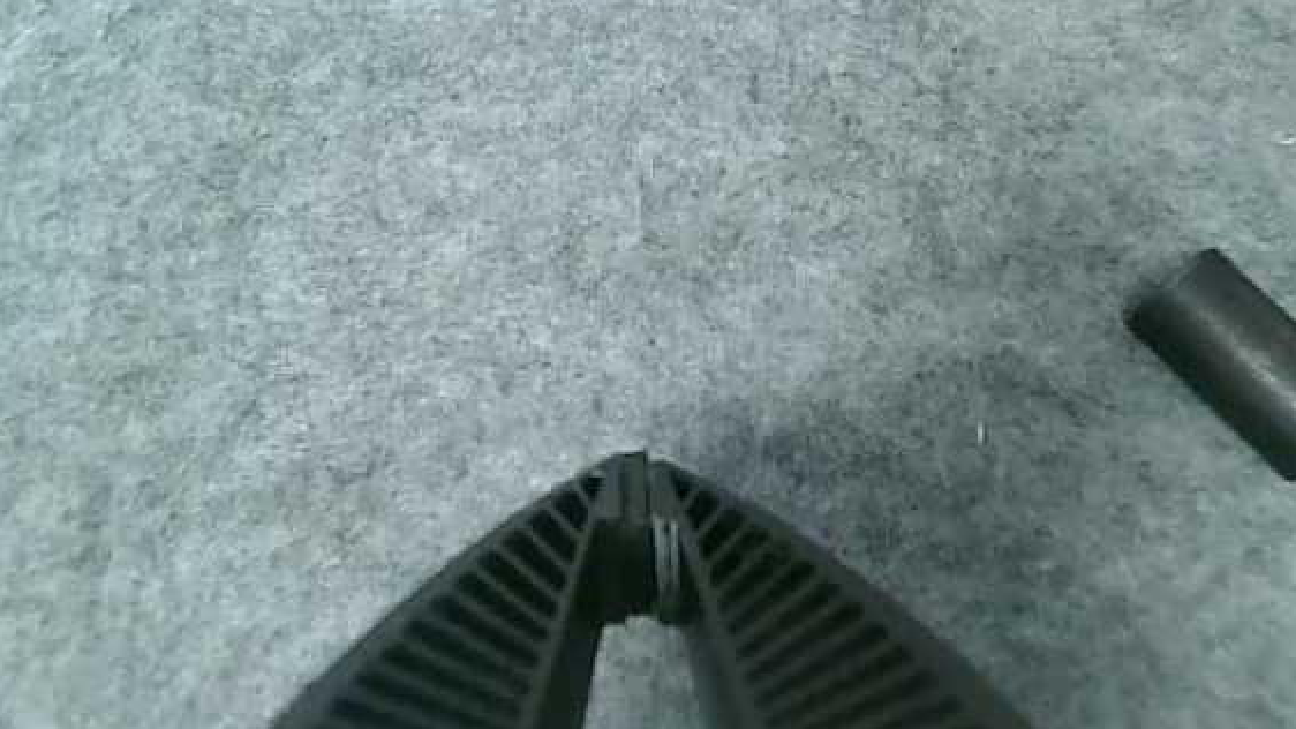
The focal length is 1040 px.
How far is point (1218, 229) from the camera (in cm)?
18.2
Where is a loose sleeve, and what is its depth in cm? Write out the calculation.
Pixel: (1253, 363)
Opposite edges: (1209, 407), (1293, 319)
Size in pixels = sqrt((1293 - 1209)**2 + (407 - 319)**2) = 122 px
True size ~ 1.8 cm
Depth = focal length * true size / size in pixels = 1040 * 1.8 / 122 = 15.3 cm
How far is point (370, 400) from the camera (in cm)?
17.6
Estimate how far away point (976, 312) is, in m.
0.178
